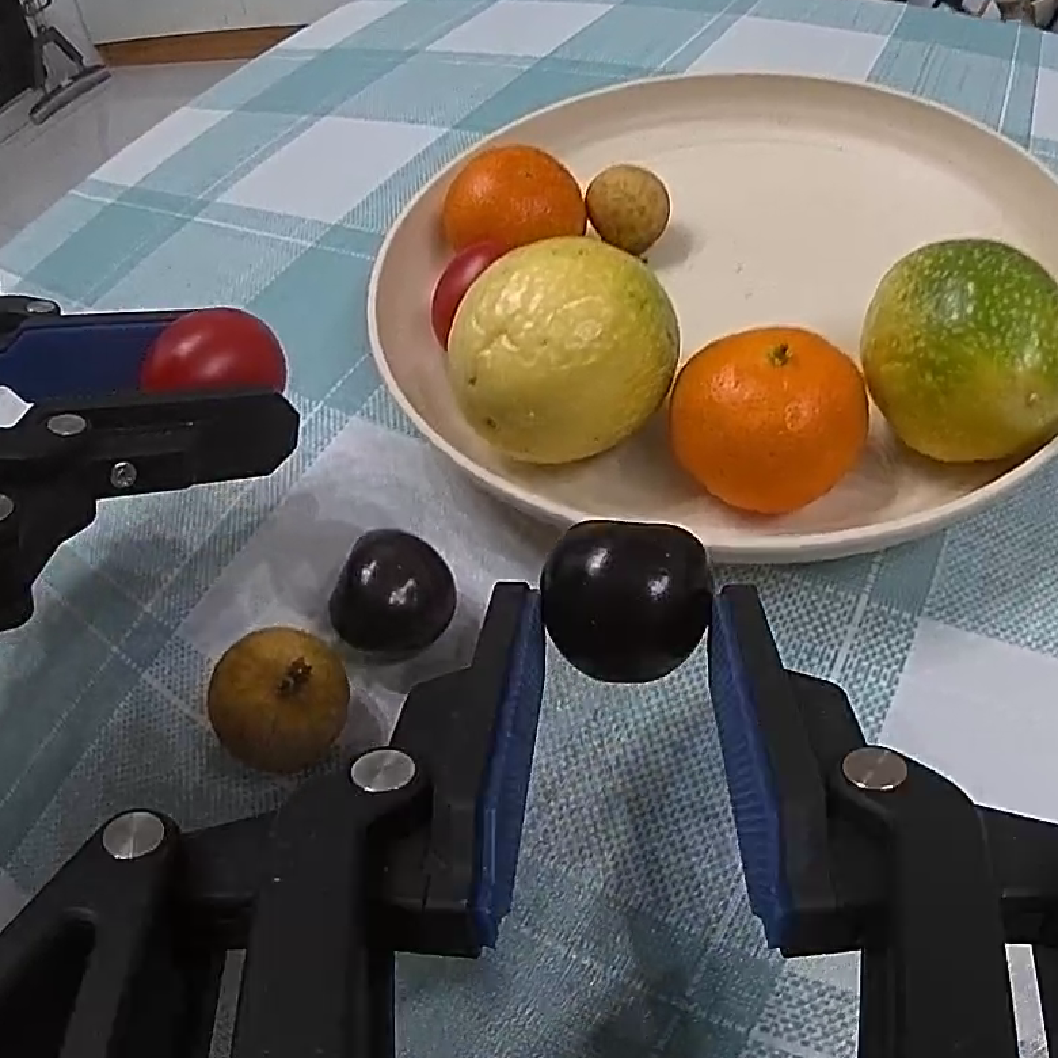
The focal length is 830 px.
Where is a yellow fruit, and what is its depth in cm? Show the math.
Position in the image: (632, 209)
Edges: (598, 175), (658, 236)
Size in the image = √((658 − 598)² + (236 − 175)²) = 86 px
Real size ≈ 2.4 cm
Depth = focal length × real size / size in the image = 830 × 2.4 / 86 = 23.2 cm
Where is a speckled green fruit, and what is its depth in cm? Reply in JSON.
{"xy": [971, 338], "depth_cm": 14.7}
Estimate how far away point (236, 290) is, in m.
0.265
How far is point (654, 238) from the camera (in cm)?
23.8
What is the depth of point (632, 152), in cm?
27.4
